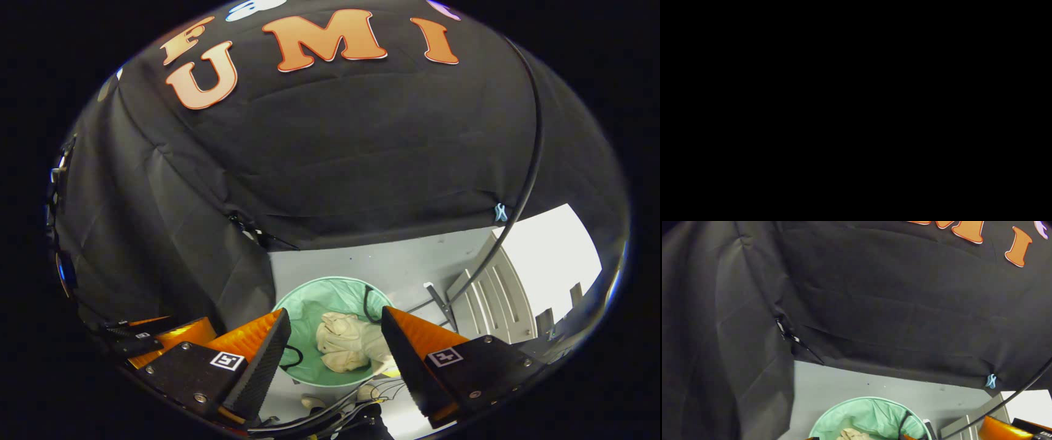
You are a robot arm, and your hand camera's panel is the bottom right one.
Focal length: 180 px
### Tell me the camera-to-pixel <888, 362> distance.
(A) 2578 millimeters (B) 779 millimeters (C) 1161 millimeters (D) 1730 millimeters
C

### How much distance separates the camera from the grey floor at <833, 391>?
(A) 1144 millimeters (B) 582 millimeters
A

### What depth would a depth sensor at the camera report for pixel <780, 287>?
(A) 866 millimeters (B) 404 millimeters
A

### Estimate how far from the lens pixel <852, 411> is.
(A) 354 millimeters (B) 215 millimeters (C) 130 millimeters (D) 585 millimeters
D

